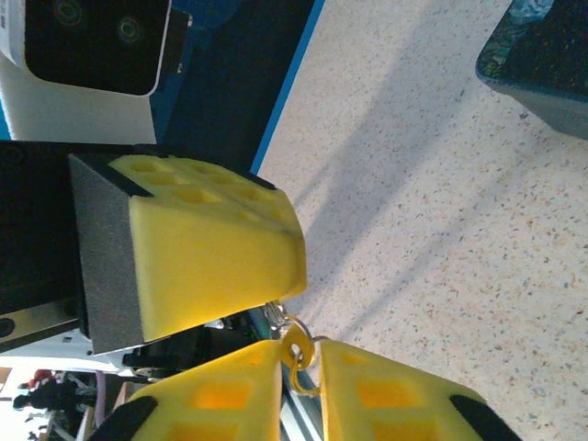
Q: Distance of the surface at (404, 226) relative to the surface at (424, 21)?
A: 21.8 centimetres
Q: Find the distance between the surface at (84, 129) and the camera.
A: 12.7 centimetres
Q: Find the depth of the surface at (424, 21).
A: 36.3 centimetres
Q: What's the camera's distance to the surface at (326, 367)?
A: 7.6 centimetres
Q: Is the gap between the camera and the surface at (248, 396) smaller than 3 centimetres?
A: no
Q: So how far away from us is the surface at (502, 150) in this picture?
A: 25.0 centimetres
